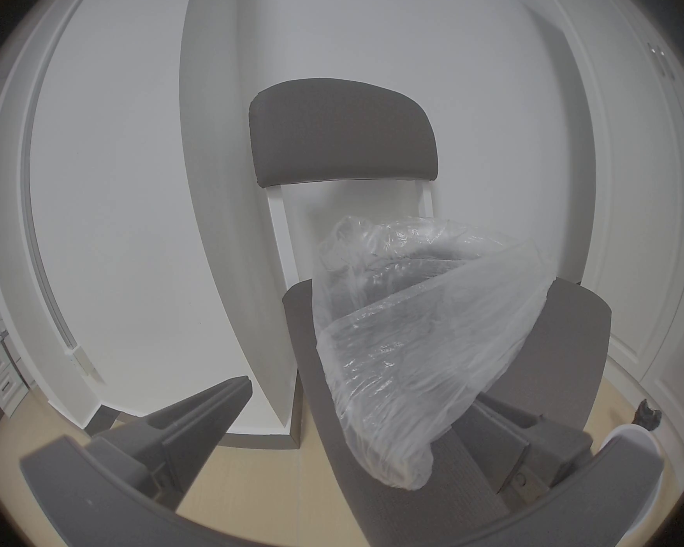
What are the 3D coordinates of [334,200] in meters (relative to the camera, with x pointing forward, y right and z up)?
(0.509, -0.019, 0.189)

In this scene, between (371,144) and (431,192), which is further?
(431,192)

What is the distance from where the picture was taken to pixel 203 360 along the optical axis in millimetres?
300

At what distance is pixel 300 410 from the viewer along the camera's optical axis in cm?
51.5

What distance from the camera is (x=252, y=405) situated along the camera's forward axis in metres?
0.35

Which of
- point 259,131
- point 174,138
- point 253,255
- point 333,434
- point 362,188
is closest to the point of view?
point 333,434

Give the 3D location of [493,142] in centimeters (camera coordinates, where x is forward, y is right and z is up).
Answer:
(47.6, 47.8, 41.7)

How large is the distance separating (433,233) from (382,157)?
170mm

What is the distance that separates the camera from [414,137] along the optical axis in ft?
1.19

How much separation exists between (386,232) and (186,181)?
314mm

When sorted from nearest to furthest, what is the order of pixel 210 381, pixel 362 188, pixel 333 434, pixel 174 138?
1. pixel 333 434
2. pixel 174 138
3. pixel 210 381
4. pixel 362 188

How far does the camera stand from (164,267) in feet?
0.78

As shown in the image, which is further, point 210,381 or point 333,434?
point 210,381

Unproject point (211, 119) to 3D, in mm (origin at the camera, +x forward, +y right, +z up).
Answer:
(255, -221, 266)

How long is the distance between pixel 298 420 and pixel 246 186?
617 mm

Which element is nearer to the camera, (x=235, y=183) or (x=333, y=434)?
(x=333, y=434)

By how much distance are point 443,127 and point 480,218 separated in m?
0.30

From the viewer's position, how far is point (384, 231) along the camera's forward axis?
0.35 meters

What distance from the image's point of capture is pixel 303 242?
1.771 ft

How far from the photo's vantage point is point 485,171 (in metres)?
0.51

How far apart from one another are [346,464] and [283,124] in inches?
15.77

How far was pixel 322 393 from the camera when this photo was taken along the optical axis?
136 millimetres

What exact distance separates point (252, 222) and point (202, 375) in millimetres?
343
